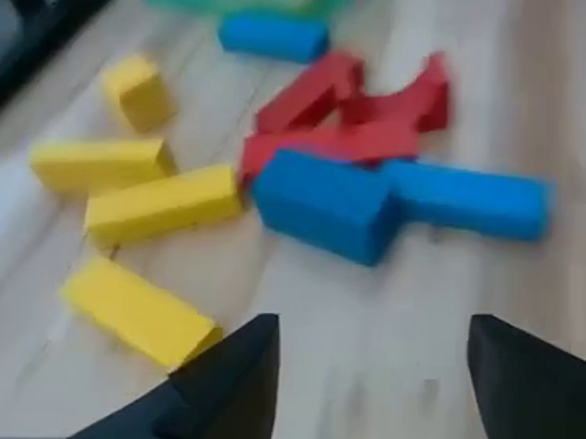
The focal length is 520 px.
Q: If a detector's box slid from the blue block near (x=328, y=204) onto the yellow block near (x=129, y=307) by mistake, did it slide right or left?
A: left
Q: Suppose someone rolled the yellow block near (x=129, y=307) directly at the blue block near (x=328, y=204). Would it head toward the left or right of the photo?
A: right
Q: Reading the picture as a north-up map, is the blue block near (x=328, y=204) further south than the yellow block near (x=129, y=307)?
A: no
